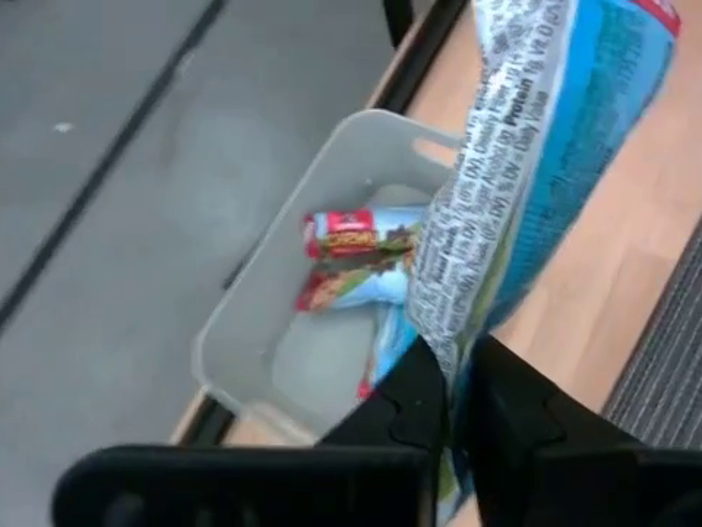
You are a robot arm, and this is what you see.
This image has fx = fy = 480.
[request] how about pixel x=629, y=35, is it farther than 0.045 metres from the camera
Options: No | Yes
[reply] Yes
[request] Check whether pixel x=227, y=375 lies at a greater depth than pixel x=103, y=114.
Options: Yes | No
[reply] No
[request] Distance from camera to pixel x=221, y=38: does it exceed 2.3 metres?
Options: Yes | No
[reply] No
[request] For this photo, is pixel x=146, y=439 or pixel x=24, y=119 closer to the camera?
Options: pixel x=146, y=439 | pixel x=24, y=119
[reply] pixel x=146, y=439
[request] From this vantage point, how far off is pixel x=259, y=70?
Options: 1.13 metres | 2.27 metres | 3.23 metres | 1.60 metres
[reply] 1.60 metres
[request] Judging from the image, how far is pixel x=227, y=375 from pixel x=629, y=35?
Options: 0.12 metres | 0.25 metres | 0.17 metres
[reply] 0.25 metres
